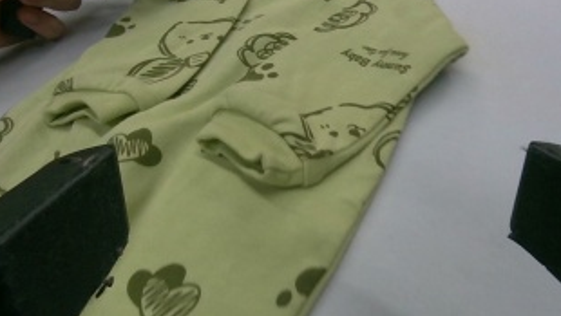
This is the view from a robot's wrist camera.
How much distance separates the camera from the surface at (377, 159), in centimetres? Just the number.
18.4
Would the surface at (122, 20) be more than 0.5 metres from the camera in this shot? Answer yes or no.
no
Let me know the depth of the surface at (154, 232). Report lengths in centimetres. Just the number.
17.7
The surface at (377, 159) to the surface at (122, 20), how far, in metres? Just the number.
0.228
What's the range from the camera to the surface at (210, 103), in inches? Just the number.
8.8
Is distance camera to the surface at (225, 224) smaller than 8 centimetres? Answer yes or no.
no
